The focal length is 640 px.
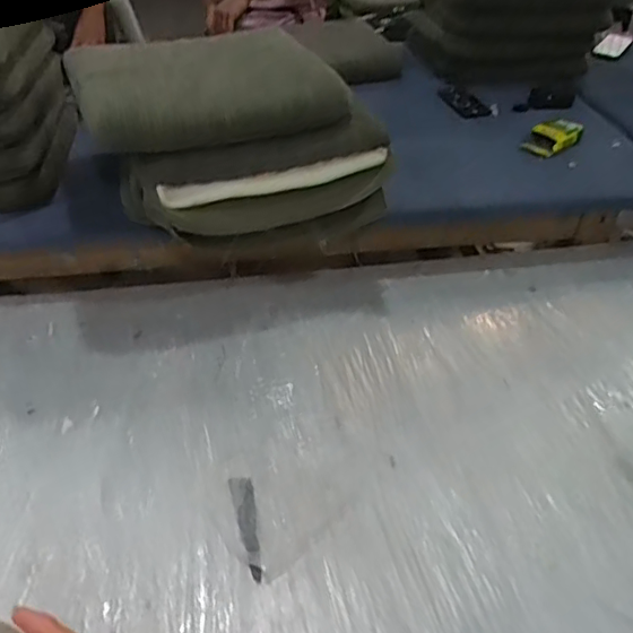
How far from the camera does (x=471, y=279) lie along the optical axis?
4.293ft

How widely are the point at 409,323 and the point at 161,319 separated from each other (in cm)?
46.7

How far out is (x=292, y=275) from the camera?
1323mm

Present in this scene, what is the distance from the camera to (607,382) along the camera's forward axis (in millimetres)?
1093

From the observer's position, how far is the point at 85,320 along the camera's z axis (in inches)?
46.77

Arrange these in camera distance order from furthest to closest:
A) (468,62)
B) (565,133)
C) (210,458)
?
1. (468,62)
2. (565,133)
3. (210,458)

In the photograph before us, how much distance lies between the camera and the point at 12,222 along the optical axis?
1218 mm

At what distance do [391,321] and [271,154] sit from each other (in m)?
0.384

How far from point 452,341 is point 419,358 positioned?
0.261ft

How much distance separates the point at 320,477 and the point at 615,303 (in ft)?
2.352

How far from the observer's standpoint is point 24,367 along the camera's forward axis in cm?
107.0

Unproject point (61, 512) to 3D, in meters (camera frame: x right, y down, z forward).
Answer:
(-0.353, 0.272, 0.885)

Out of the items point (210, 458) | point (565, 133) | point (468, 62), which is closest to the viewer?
point (210, 458)

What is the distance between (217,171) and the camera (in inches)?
41.44

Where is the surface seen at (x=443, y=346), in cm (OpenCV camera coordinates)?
(23.0, 5.4, 115.6)

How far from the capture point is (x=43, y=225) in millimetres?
1230

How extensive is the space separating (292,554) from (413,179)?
1374mm

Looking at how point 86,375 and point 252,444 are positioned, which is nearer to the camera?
point 252,444

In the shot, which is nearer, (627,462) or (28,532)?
(28,532)

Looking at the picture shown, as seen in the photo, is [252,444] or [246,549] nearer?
[246,549]

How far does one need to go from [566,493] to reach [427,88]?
1.170 m

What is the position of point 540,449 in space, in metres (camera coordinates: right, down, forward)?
(0.344, 0.204, 0.978)

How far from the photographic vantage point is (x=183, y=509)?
89.0cm
